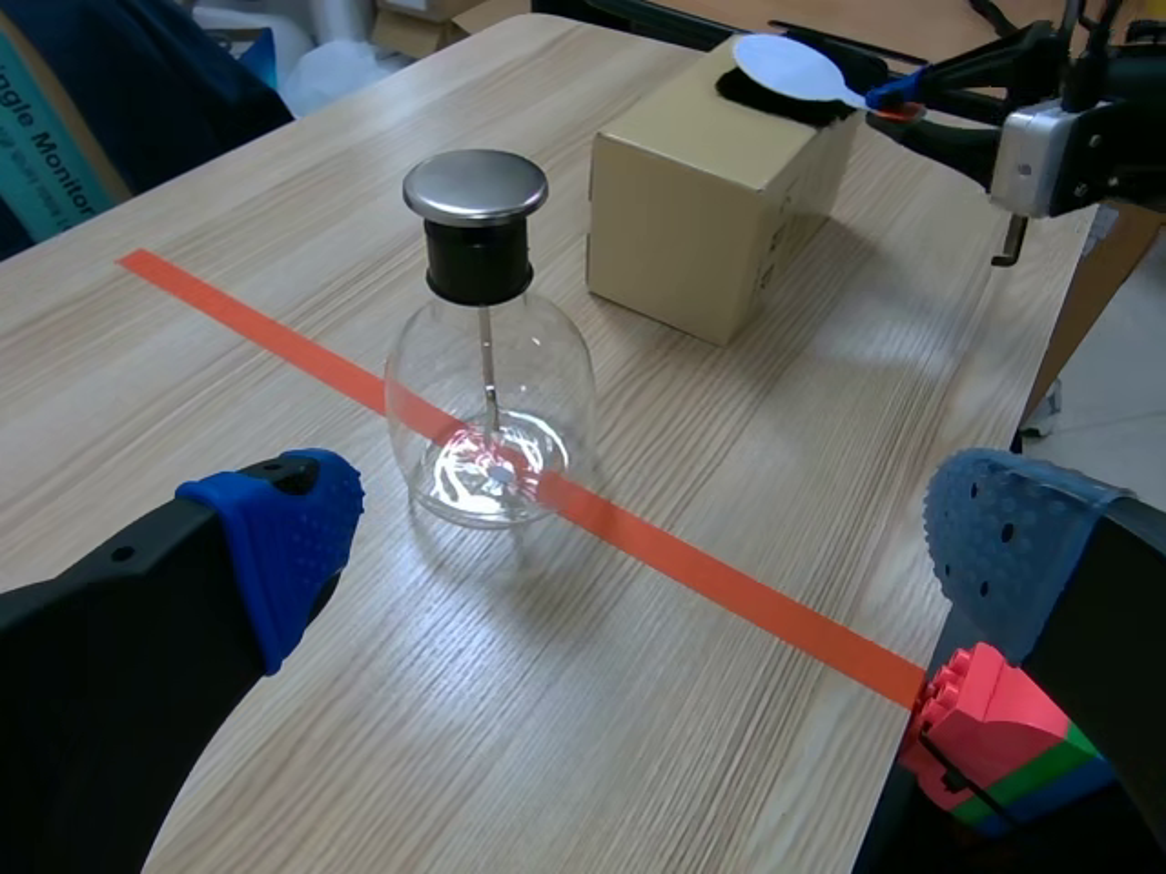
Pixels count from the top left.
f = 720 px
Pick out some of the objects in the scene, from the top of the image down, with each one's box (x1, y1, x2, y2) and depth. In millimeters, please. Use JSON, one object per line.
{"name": "beige cardboard box", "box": [372, 0, 530, 58], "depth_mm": 2126}
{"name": "white plastic bag", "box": [281, 40, 410, 117], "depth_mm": 2095}
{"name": "beige cardboard box", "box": [588, 42, 860, 344], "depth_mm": 363}
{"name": "clear glass pump bottle", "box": [386, 149, 594, 528], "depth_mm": 285}
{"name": "orange tape strip", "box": [118, 249, 926, 708], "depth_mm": 293}
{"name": "colorful toy brick", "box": [900, 643, 1113, 834], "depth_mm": 257}

